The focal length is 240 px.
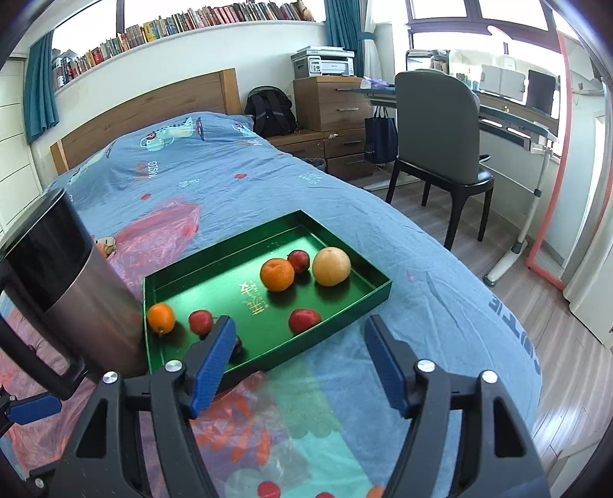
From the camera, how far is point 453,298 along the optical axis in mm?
252

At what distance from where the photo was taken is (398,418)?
0.166 metres

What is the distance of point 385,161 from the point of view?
58.60 inches

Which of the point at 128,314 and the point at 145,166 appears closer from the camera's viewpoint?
the point at 128,314

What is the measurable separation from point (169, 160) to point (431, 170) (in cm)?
121.0

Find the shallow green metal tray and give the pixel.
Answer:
[344, 303]

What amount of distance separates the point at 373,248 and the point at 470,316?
17.5 cm

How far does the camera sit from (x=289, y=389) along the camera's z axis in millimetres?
205

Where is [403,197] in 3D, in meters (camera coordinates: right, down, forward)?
(0.732, -0.418, 1.509)

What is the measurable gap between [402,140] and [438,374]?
1.096 meters

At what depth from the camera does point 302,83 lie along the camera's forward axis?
4.539 feet

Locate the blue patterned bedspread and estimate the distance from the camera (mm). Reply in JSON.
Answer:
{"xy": [230, 180], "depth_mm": 665}

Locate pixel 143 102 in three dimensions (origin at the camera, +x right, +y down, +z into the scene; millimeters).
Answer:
(-1076, -1063, 1090)

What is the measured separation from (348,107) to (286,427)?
5.874 ft

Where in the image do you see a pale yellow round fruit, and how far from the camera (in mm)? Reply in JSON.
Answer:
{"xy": [331, 266], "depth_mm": 292}

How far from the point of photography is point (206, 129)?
42.59 inches

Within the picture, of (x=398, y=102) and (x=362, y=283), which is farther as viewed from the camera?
(x=398, y=102)

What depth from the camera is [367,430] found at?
6.55 inches

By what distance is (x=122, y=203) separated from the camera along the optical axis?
0.688m
